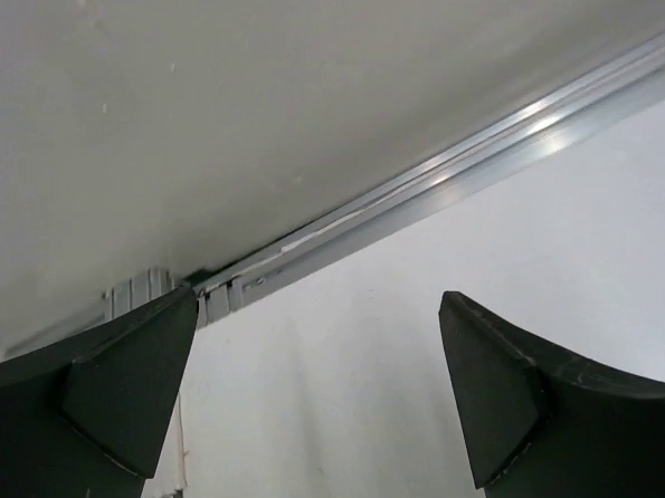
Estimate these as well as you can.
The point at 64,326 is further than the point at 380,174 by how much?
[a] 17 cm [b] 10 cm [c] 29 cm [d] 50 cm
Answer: b
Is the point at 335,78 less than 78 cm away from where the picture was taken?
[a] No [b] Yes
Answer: b
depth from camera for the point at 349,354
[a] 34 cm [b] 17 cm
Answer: a
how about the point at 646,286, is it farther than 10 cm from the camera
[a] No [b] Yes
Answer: b
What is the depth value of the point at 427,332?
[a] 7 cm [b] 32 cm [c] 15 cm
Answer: b
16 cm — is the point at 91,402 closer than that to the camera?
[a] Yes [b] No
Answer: a
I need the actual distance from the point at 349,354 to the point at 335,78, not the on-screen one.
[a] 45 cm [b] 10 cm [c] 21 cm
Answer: c
